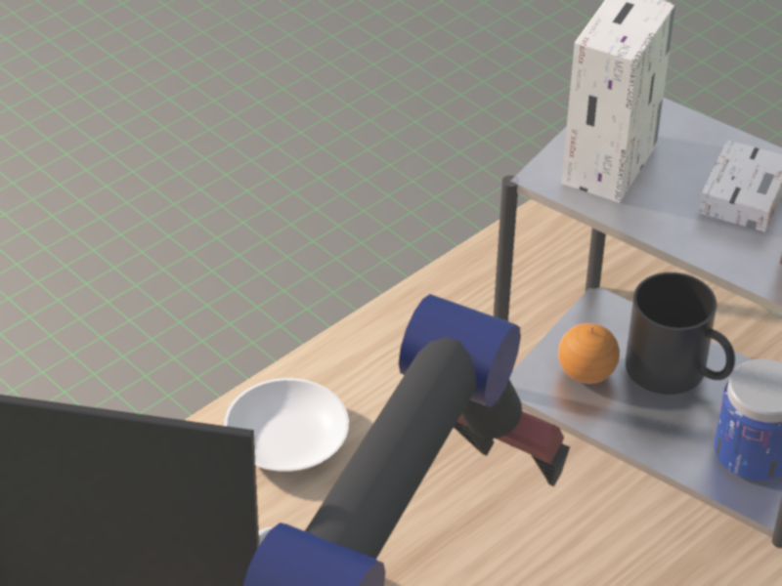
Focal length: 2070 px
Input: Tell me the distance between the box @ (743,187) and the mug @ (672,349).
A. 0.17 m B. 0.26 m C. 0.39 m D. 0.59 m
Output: B
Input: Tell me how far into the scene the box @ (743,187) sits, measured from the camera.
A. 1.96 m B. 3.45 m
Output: A
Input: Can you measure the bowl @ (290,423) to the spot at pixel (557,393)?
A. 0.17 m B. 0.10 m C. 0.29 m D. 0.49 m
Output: C
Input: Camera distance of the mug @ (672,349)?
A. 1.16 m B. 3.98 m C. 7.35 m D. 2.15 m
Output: D
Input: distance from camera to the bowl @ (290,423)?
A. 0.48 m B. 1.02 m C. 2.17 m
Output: C
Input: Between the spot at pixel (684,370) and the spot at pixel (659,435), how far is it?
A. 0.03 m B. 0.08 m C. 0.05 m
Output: B
